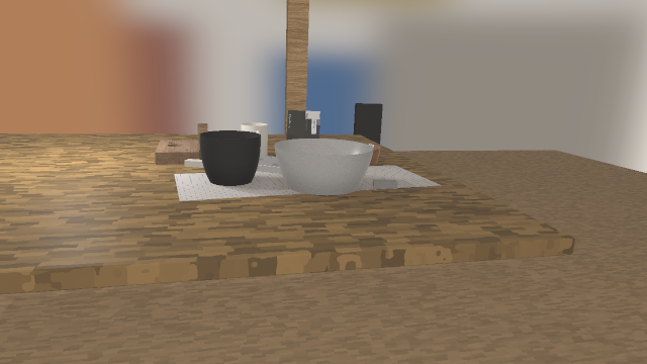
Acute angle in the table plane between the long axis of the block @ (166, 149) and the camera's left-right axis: 75°
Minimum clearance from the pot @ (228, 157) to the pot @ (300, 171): 3.2 cm
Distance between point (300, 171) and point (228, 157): 15.2 cm
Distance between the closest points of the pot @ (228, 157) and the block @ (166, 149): 13.5 cm
